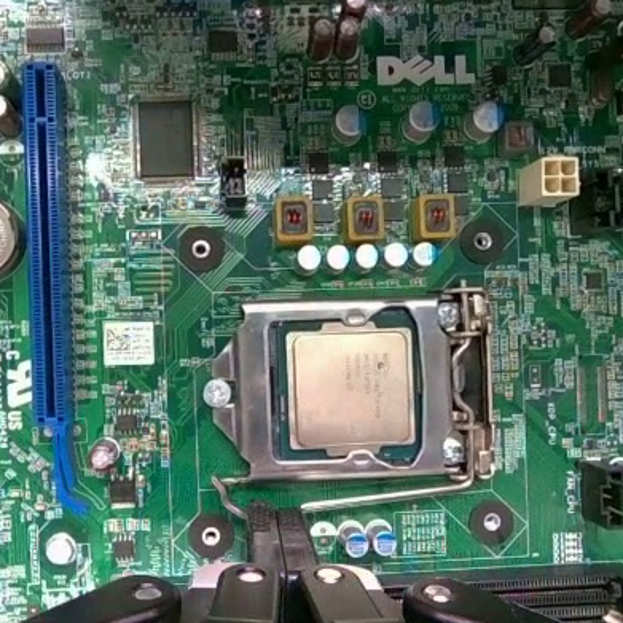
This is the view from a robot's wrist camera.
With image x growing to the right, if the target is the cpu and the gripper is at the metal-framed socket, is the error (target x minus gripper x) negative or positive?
positive
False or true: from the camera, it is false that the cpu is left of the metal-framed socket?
true
